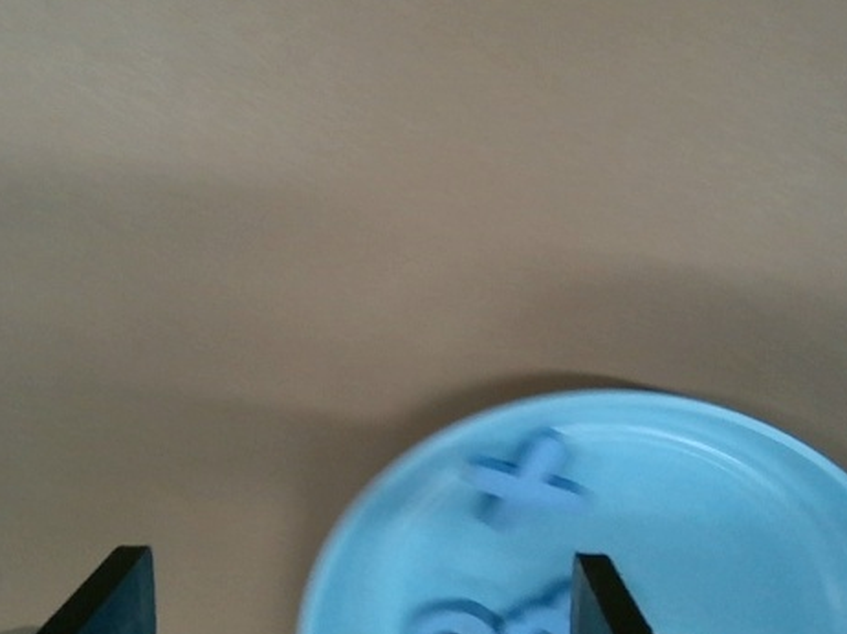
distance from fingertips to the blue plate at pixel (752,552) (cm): 13.7
